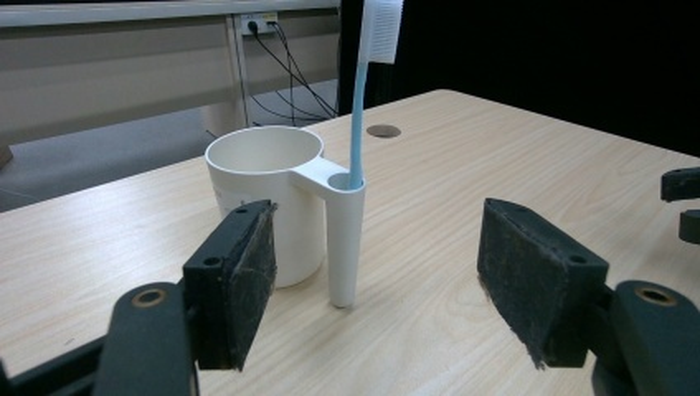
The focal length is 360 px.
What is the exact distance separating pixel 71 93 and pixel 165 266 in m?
1.38

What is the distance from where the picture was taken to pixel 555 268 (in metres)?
0.07

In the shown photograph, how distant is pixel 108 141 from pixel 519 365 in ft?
8.04

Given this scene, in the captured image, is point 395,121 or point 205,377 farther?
point 395,121

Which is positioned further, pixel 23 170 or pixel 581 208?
pixel 23 170

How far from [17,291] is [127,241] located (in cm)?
7.5

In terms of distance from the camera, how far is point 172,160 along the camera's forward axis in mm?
1878

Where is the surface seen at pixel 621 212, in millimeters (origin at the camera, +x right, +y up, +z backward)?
(264, -13, -346)

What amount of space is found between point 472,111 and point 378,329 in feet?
1.51

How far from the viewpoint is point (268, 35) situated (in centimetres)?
158.6

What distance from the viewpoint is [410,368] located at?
209mm

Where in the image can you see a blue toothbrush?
[359, 116]

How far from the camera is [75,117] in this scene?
1318 mm

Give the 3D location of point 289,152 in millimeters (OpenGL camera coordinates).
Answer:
(-45, 34, -270)

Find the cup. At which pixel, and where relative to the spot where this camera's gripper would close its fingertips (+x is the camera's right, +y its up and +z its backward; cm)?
(296, 228), offset (-4.4, -1.2, -11.7)

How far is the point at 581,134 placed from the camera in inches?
19.92

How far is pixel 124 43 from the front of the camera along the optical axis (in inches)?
51.27

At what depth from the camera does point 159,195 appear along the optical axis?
36.5 cm

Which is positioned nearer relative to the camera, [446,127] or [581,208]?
[581,208]
